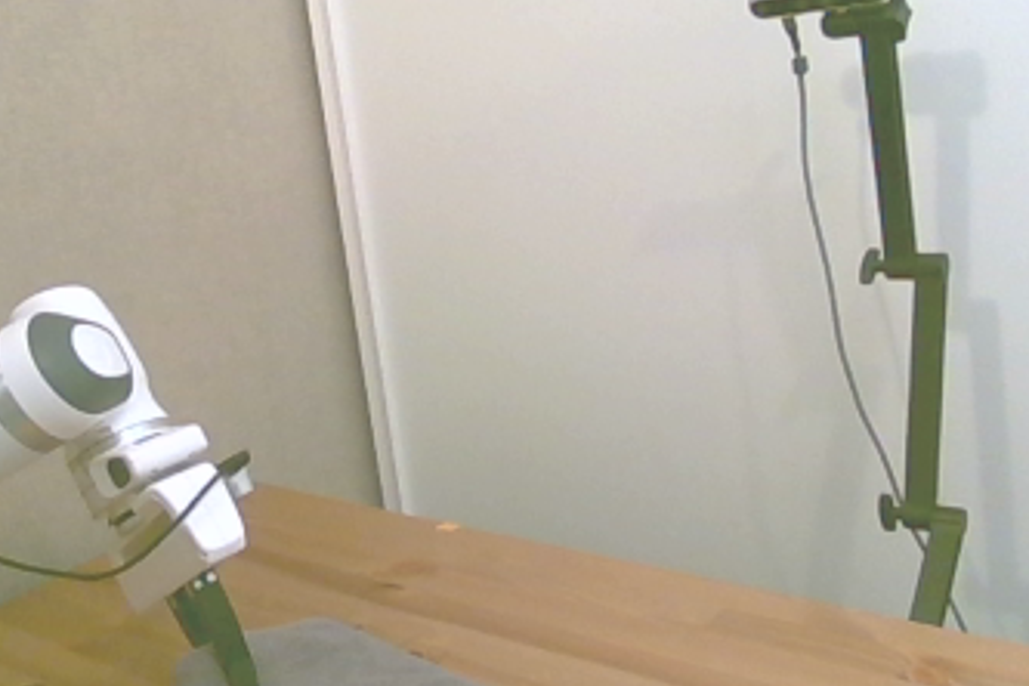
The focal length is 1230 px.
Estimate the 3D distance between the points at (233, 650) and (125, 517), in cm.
13.1
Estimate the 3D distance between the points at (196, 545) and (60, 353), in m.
0.166
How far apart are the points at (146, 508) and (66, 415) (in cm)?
10.4
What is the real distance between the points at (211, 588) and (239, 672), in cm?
6.6
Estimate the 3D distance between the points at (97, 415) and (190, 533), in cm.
10.7
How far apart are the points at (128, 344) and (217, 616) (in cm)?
22.5
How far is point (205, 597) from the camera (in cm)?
92.6
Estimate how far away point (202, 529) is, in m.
0.875
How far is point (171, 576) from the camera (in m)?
0.936
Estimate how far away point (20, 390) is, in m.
0.847
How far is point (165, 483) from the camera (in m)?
0.884
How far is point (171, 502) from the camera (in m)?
0.878
